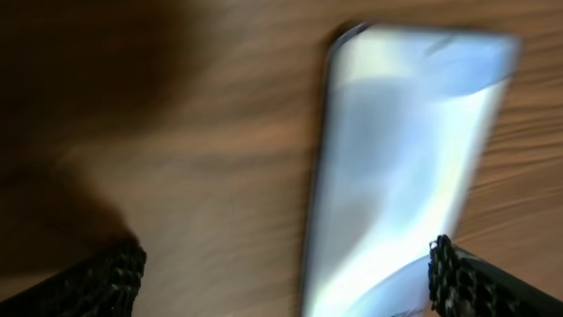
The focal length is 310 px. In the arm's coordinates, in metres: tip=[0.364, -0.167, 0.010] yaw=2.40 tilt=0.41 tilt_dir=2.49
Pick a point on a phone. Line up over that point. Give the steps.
Phone: pixel (416, 79)
Going straight down, the gripper lands at: (263, 218)
Error right in the picture ≈ 0.059 m
Error up in the picture ≈ 0.048 m
Picture right, in the arm's axes = (cos(yaw), sin(yaw)) = (cos(2.40), sin(2.40)) = (-0.737, 0.675)
Picture up, in the arm's axes = (-sin(yaw), cos(yaw)) = (-0.675, -0.737)
Move = error right * picture right + error up * picture up = 0.059 * (-0.737, 0.675) + 0.048 * (-0.675, -0.737) = (-0.076, 0.004) m
Goal = tip + move = (0.364, -0.167) + (-0.076, 0.004) = (0.288, -0.163) m
Distance to move = sqrt((-0.076)^2 + 0.004^2) = 0.076 m
Lined up already (within 0.02 m)? 0.076 >= 0.02, so no
